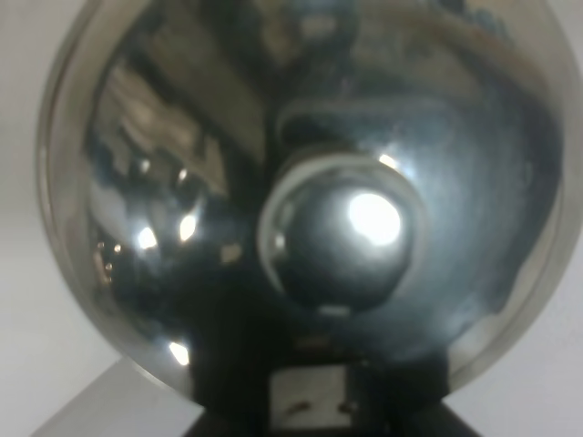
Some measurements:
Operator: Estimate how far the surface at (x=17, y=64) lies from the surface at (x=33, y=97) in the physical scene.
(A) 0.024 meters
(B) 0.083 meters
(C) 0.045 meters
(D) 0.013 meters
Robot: D
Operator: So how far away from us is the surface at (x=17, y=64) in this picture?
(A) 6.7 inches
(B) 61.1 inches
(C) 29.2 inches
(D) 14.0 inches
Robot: A
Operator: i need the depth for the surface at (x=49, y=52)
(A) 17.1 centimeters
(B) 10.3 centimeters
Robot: A
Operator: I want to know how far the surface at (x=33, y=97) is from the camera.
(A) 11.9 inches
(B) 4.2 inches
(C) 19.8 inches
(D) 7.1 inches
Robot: D
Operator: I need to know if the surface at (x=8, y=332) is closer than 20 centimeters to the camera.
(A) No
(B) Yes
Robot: A
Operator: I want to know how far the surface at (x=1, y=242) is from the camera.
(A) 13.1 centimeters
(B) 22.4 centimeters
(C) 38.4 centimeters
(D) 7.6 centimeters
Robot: B
